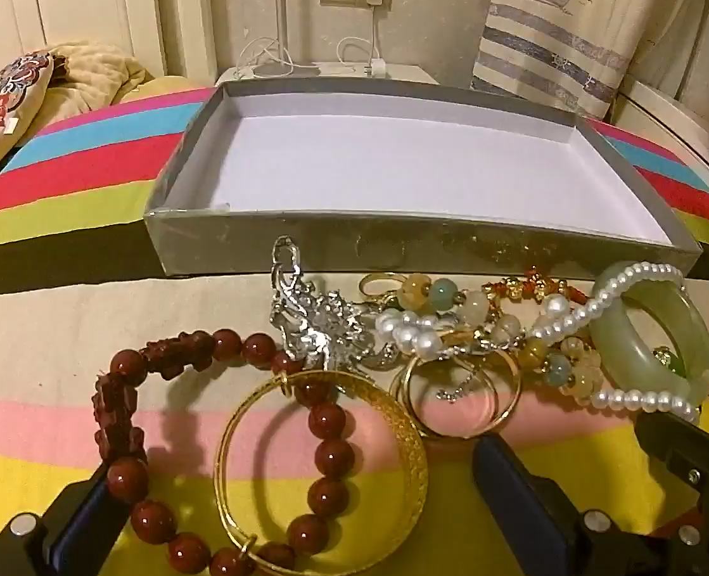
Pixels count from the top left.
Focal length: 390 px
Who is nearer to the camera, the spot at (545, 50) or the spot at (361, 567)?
The spot at (361, 567)
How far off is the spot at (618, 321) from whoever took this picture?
About 13.1 cm
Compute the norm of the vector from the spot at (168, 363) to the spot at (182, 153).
About 10.7 cm
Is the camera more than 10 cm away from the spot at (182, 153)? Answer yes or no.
Yes
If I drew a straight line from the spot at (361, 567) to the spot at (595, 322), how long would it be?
About 12.9 cm
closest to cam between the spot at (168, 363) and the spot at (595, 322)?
The spot at (168, 363)
